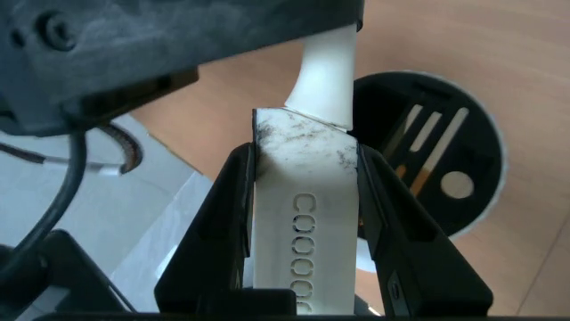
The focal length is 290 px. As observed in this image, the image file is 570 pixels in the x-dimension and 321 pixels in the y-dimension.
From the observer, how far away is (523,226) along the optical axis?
0.346 m

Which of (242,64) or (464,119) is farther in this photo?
(242,64)

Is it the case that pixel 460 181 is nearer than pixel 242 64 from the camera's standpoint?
Yes

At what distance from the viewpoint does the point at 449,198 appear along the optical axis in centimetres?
20.0

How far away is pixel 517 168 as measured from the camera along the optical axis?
0.375 meters

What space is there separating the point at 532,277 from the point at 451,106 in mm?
252

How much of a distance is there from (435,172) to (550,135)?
0.985 ft

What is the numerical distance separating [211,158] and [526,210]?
1.511 ft

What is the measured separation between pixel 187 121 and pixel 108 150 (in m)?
0.681

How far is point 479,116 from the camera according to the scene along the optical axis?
0.213 m

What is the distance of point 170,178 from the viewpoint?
137.3 cm

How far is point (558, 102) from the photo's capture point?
1.295 feet

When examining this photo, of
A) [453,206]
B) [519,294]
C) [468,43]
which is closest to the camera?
[453,206]

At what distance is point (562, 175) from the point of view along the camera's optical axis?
358mm

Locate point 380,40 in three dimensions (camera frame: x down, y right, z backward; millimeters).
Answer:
(-214, 175, -522)

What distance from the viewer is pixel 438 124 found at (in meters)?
0.221

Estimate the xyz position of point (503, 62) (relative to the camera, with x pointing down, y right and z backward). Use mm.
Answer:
(-148, 337, -441)

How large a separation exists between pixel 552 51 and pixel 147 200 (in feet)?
4.624

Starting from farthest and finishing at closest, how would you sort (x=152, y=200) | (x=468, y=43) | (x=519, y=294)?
(x=152, y=200) → (x=468, y=43) → (x=519, y=294)

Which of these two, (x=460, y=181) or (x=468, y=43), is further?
(x=468, y=43)

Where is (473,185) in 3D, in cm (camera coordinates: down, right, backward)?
(1.7, 13.0, -19.8)

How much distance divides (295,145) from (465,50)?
19.08 inches

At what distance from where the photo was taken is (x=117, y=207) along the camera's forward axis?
1.225 meters
